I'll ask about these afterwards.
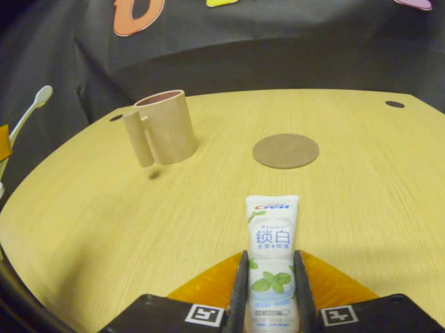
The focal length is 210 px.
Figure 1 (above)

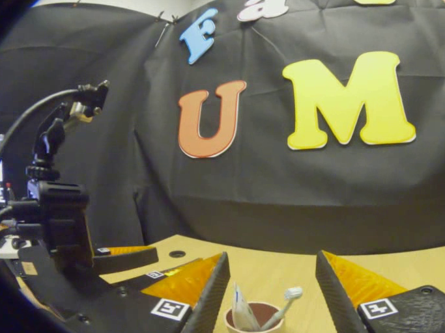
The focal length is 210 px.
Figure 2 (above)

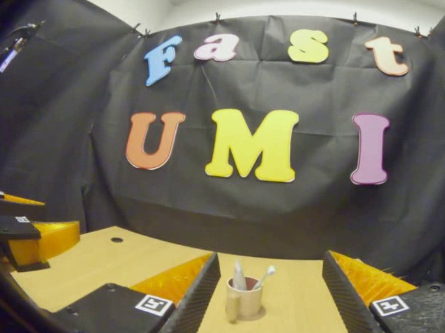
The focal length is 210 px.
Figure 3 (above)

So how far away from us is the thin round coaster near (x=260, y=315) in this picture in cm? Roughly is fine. Maybe 37 cm.
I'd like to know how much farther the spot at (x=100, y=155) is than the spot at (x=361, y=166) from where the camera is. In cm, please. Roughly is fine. Approximately 41 cm.
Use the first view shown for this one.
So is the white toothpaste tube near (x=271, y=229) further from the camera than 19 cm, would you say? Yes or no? no
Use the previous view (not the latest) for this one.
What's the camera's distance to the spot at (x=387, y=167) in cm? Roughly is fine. Close to 38 cm.
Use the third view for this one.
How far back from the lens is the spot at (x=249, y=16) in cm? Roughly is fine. The depth is 94 cm.
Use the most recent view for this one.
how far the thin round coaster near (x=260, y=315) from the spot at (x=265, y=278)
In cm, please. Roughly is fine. About 21 cm.
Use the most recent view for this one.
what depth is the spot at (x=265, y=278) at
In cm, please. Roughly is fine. Somewhere near 57 cm.
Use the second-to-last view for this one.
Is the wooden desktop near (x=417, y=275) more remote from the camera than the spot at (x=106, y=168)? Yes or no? no
